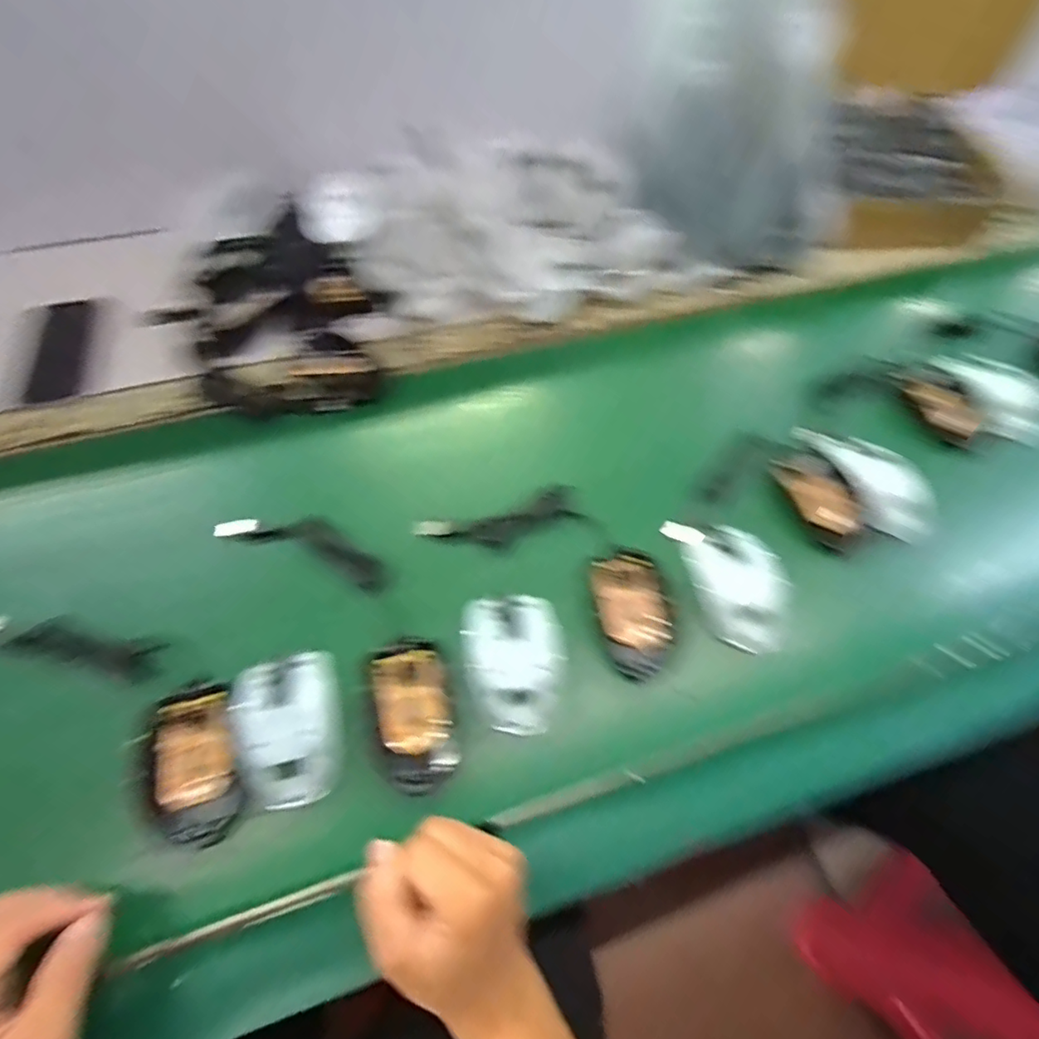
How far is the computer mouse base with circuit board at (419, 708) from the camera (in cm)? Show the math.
Edges: (401, 640), (425, 794)
Real size: about 11.1 cm
Size in the image = sqrt((425 - 401)^2 + (794 - 640)^2) = 156 px
Focal length: about 570 px
Depth = focal length * real size / size in the image = 570 * 11.1 / 156 = 40.6 cm
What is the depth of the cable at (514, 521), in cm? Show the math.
Edges: (414, 533), (572, 492)
Real size: about 13.8 cm
Size in the image = sqrt((572 - 414)^2 + (533 - 492)^2) = 163 px
Depth = focal length * real size / size in the image = 570 * 13.8 / 163 = 48.3 cm
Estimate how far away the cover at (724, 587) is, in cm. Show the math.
Edges: (665, 521), (775, 651)
Real size: about 13.9 cm
Size in the image = sqrt((775 - 665)^2 + (651 - 521)^2) = 170 px
Depth = focal length * real size / size in the image = 570 * 13.9 / 170 = 46.6 cm
